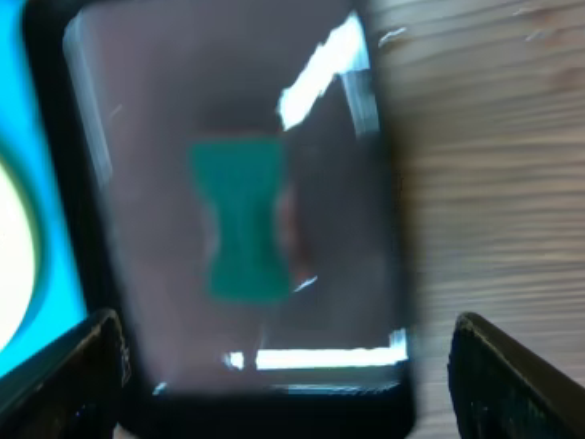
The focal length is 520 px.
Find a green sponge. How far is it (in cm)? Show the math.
Pixel: (236, 164)
Endpoints: (235, 137), (247, 302)
Apparent span = sqrt((247 - 235)^2 + (302 - 137)^2) = 165 px
True span ≈ 10.3 cm
Depth = focal length * true span / apparent span = 520 * 10.3 / 165 = 32.5 cm
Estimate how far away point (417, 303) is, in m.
0.30
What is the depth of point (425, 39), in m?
0.27
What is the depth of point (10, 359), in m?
0.37
